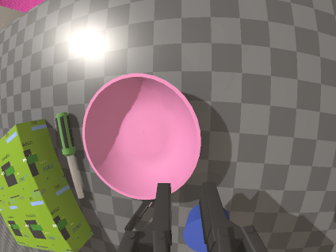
aim check on the bolt, tolerance 0.04 metres no
To grab the box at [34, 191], do I steer left or right? Left, that's it.
If you want to line up with the bowl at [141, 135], is it a left or a right move? Easy: left.
What is the current distance between the fingertips and the screwdriver? Around 0.151 metres, I'd say.
how far do I still have to push forward to be even with the bowl 0.071 metres or so.
